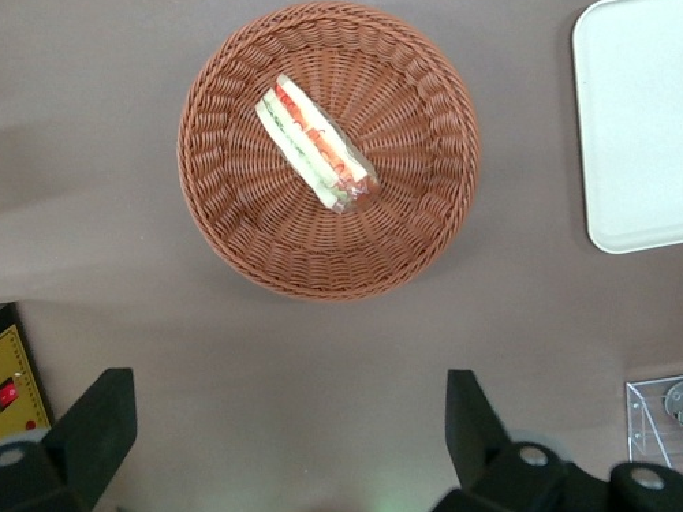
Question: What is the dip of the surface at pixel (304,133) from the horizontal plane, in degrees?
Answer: 43 deg

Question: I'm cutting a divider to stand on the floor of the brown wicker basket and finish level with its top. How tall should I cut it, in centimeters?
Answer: 4.6 centimeters

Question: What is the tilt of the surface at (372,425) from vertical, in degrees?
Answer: 90 deg

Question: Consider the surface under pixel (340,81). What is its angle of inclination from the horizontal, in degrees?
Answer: 2 deg

